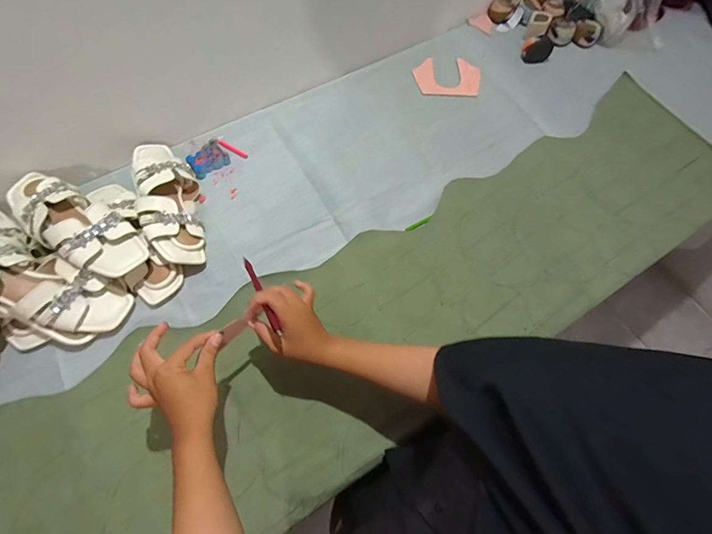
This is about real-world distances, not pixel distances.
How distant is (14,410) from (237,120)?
61.5 cm

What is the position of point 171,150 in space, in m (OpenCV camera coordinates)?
(-0.365, -0.230, 0.739)

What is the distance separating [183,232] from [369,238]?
12.44 inches

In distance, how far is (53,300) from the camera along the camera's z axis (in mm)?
545

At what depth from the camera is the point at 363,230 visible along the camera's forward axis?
2.252 ft

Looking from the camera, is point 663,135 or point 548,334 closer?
point 548,334

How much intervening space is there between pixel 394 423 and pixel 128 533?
380 mm

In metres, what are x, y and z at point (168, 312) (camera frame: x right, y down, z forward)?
(-0.307, 0.075, 0.612)

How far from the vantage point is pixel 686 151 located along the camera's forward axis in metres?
0.763

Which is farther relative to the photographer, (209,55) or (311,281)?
(209,55)

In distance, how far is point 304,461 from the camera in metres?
0.525

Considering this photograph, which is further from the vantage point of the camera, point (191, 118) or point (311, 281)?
point (191, 118)

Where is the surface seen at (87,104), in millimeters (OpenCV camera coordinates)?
(-483, -293, 672)

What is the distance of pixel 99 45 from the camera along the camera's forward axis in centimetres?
65.2

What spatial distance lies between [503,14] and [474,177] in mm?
503

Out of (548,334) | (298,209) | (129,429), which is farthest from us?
(298,209)

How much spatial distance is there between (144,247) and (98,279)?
82 millimetres

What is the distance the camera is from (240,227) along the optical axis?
0.682 meters

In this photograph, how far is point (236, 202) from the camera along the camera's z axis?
0.705 m

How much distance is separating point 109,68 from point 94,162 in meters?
0.171

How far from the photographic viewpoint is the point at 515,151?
0.765 metres

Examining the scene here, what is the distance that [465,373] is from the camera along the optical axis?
0.337 metres

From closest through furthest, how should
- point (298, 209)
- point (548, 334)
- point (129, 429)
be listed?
1. point (129, 429)
2. point (548, 334)
3. point (298, 209)
